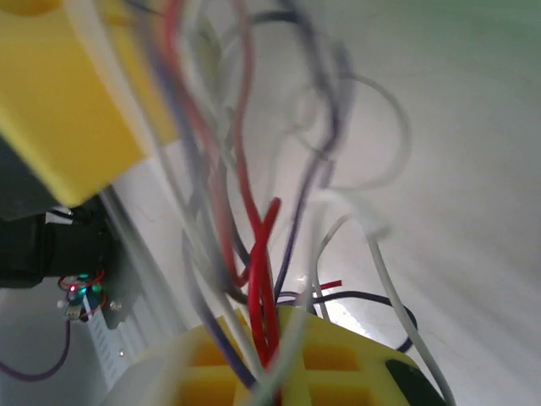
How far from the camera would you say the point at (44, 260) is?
Approx. 0.340 meters.
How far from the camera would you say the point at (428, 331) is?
Approx. 0.171 meters.
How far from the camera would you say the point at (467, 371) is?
Approx. 0.158 meters.
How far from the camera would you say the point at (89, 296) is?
Approx. 0.403 meters.
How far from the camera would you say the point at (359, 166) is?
Approx. 0.210 meters.
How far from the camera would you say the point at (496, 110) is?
Approx. 0.166 meters.
